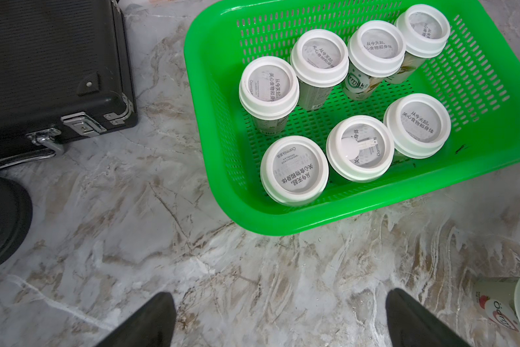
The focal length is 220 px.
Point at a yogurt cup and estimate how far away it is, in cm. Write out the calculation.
Pixel: (268, 83)
Edge pixels: (245, 109), (296, 77)
Apparent size = sqrt((296 - 245)**2 + (109 - 77)**2) = 60 px
True size ~ 6.6 cm
Distance from the camera = focal length * true size / apparent size = 220 * 6.6 / 60 = 24.2 cm
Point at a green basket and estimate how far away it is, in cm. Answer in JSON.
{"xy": [475, 77], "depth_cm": 28.6}
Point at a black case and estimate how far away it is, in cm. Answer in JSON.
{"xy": [51, 92], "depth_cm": 25.8}
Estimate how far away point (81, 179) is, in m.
0.291
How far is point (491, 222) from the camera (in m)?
0.304
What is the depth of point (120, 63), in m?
0.298
